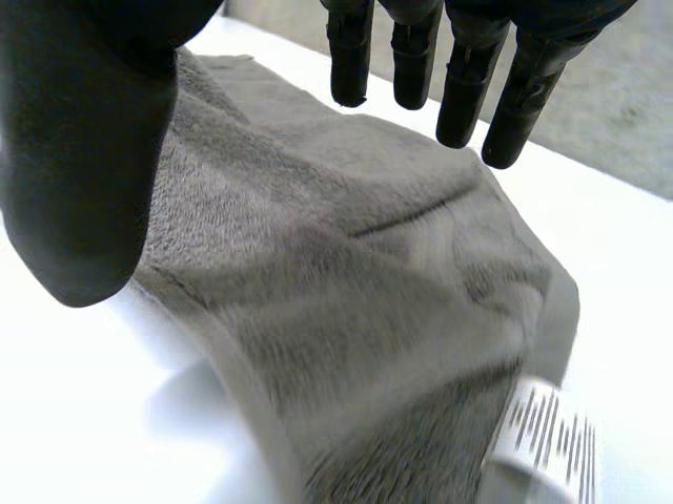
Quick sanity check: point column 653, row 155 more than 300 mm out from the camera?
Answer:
yes
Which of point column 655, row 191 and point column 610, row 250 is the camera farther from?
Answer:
point column 655, row 191
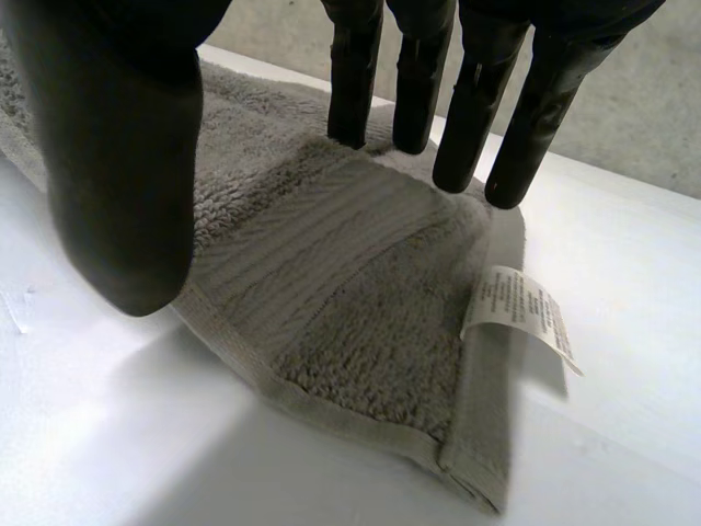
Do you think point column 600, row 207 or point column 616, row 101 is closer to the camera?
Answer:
point column 600, row 207
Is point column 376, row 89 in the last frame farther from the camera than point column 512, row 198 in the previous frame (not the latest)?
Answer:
yes
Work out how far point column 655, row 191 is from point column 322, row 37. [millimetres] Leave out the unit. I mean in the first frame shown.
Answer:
584
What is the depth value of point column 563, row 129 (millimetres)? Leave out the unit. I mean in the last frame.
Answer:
577
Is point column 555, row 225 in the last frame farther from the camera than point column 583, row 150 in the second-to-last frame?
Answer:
no
